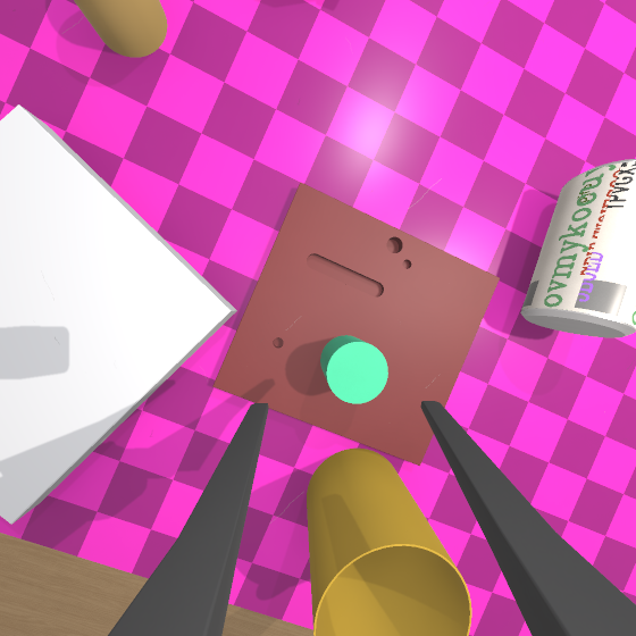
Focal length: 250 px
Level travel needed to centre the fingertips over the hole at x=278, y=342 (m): 0.037 metres
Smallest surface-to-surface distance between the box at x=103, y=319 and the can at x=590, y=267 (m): 0.242 metres
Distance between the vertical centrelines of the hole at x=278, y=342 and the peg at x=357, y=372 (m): 0.058 metres
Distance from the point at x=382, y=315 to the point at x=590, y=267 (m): 0.148 metres
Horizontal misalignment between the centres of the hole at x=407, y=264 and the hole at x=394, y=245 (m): 0.019 metres
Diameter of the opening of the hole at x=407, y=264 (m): 0.008 metres
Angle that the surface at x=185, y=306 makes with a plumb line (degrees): 90°
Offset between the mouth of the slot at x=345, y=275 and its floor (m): 0.005 metres
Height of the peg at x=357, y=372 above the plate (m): 0.042 metres
